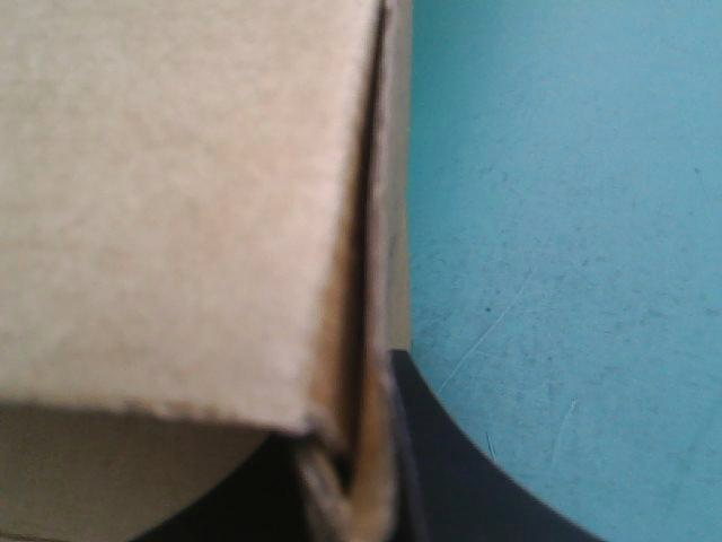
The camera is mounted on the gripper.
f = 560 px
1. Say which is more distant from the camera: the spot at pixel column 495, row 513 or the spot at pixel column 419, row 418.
the spot at pixel column 419, row 418
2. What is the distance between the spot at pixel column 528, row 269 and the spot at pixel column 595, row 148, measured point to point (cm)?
7.3 centimeters
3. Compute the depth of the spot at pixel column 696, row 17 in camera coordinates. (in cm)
Approximately 29.7 centimeters.
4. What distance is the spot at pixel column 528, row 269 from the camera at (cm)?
Maybe 24.5 centimeters.
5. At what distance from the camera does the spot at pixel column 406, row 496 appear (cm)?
7.0 centimeters.
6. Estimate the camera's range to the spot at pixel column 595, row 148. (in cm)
It's 26.9 centimeters away.
